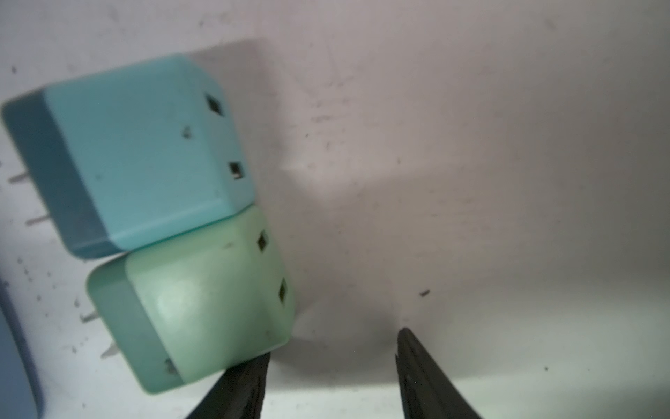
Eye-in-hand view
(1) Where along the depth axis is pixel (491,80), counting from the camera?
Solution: About 82 mm
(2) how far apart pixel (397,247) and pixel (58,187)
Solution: About 100 mm
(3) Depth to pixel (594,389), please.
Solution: About 110 mm
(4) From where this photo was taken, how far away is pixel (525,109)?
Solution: About 84 mm
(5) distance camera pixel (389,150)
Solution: About 84 mm
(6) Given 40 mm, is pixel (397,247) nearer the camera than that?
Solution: No
